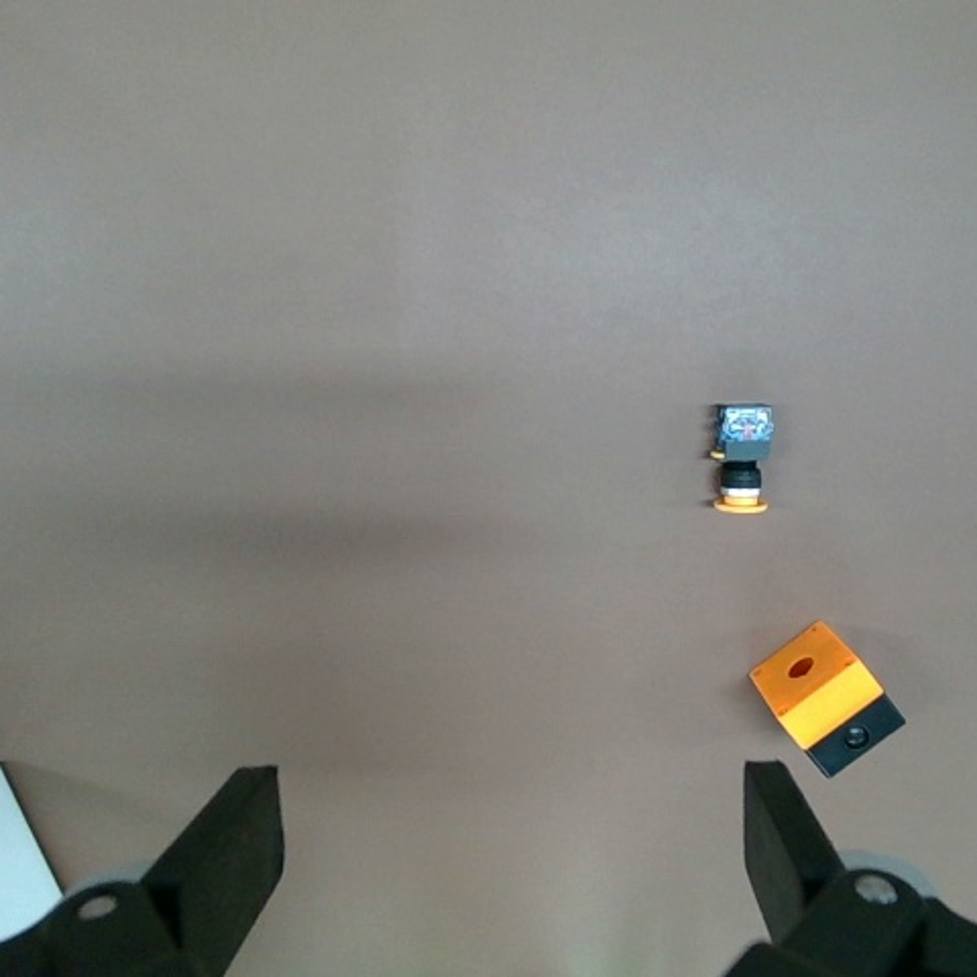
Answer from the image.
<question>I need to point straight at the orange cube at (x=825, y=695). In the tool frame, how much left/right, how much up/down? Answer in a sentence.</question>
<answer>The alignment correction needed for the orange cube at (x=825, y=695) in the gripper frame is 19.9 cm to the right and 12.9 cm down.</answer>
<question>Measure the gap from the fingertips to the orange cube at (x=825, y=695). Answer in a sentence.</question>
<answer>Distance from the claw tips to the orange cube at (x=825, y=695) is estimated at 44.6 cm.</answer>
